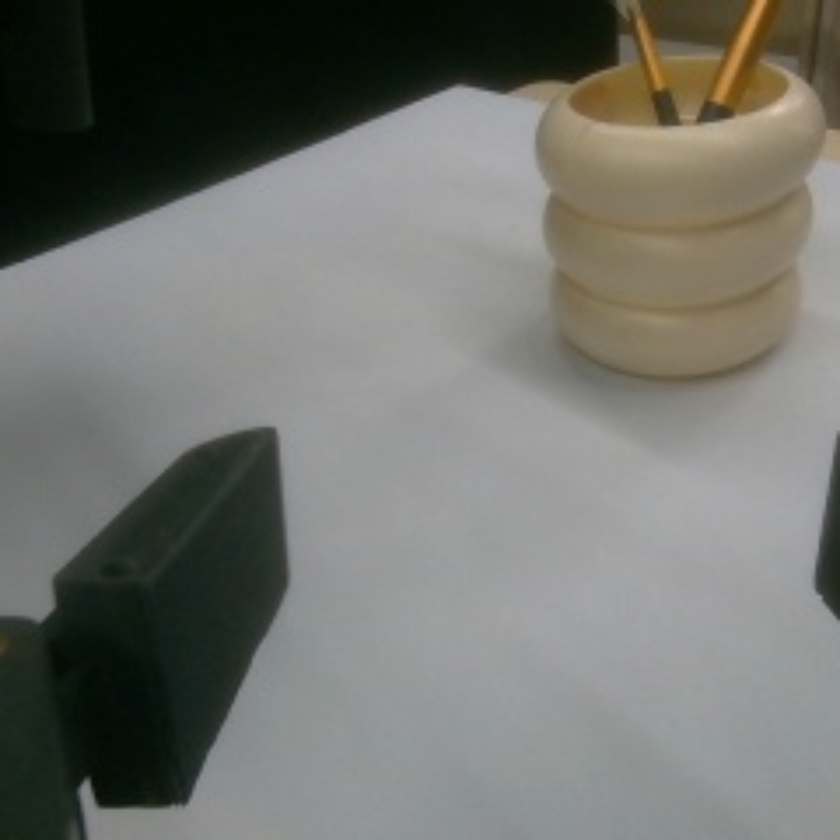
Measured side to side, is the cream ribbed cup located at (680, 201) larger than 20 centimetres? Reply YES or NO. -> NO
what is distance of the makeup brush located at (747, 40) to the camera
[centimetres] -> It's about 27.7 centimetres away.
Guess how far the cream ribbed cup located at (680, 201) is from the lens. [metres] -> 0.249 metres from the camera.
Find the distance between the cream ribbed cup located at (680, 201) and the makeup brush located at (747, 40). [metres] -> approx 0.080 metres
